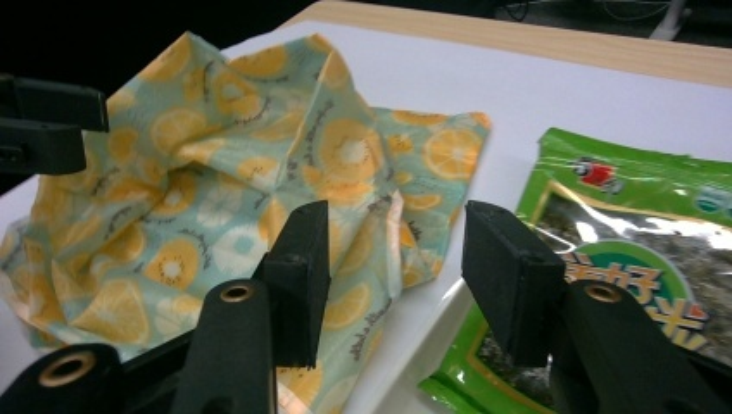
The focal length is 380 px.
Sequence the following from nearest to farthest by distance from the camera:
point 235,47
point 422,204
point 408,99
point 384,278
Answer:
point 384,278 → point 422,204 → point 408,99 → point 235,47

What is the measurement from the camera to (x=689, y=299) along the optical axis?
14.1 centimetres

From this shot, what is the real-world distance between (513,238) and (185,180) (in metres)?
0.32

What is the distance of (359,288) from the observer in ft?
0.67

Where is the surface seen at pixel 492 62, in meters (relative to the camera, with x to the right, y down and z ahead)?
(0.120, -0.135, 0.352)

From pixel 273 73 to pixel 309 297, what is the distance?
223 mm

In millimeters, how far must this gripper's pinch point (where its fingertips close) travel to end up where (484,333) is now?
87

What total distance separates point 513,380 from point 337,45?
15.55 inches

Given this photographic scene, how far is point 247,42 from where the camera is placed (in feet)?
1.64

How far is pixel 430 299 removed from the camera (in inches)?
8.65

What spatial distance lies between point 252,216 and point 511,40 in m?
0.33

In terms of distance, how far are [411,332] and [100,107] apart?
8.37 inches

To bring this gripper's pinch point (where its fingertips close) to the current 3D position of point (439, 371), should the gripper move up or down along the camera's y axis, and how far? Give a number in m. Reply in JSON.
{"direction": "down", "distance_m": 0.068}

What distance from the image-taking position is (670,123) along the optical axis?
0.26 metres

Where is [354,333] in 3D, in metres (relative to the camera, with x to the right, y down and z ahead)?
(-0.005, 0.065, 0.193)

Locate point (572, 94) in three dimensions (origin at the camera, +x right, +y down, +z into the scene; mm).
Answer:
(168, -91, 303)

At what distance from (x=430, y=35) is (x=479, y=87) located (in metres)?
0.14

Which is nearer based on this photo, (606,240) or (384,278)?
(606,240)

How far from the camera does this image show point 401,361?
0.658 feet

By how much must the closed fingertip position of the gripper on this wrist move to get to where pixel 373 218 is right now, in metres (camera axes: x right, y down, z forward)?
(-0.004, 0.000, 0.099)

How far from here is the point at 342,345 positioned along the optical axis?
19.1cm

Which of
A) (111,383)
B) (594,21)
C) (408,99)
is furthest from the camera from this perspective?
(594,21)

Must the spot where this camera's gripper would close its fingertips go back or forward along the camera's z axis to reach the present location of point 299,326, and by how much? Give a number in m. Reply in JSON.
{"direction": "back", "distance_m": 0.039}

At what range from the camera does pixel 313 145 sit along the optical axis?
8.46 inches

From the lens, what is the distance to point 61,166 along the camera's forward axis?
0.17 metres

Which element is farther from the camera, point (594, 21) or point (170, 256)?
point (594, 21)

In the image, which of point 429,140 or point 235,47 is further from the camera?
point 235,47
